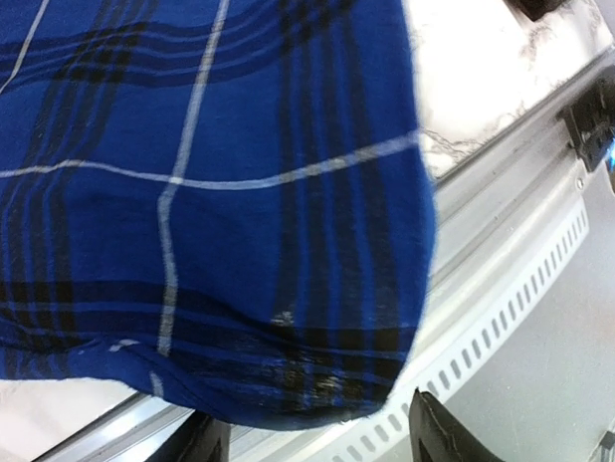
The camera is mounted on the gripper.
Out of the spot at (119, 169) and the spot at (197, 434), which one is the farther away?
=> spot at (119, 169)
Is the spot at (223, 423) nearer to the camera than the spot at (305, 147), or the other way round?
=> spot at (223, 423)
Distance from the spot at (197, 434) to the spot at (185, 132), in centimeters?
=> 11.7
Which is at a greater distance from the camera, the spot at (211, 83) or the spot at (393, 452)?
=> spot at (393, 452)
